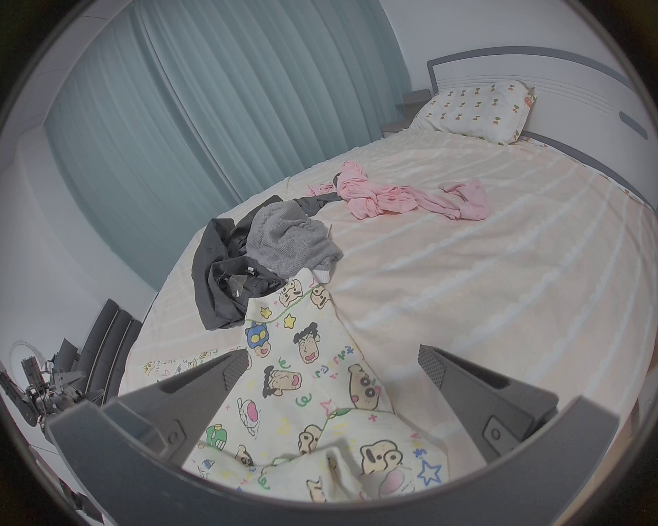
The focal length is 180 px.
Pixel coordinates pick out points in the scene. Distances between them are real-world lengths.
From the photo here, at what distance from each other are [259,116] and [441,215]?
1.37m

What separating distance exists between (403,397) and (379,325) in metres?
0.09

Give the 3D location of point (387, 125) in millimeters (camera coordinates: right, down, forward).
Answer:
(504, -1166, 1222)

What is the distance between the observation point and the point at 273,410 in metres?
0.18

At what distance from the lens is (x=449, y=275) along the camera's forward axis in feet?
0.72

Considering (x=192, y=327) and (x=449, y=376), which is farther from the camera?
(x=192, y=327)

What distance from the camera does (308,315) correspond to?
0.877 ft

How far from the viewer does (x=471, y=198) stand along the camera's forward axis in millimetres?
288

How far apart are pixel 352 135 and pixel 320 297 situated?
1.45 m

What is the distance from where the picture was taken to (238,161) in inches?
44.96

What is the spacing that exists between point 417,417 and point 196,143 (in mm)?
1727

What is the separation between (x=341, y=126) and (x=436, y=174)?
3.658ft

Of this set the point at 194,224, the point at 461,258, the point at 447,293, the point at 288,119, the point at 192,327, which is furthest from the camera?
the point at 194,224

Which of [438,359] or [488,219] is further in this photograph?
[488,219]

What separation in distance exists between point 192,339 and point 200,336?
1.43 inches

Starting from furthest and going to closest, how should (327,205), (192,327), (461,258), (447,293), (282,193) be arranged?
(282,193), (327,205), (192,327), (461,258), (447,293)

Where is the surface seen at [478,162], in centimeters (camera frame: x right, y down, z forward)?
(45.8, -30.8, 39.2)

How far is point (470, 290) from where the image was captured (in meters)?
0.20

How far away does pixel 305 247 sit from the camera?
12.00 inches

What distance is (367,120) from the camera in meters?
1.18

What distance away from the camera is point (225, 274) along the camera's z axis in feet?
1.01

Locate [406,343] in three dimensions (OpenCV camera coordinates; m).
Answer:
(0.093, 0.095, 0.188)

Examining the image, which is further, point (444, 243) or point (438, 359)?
point (444, 243)
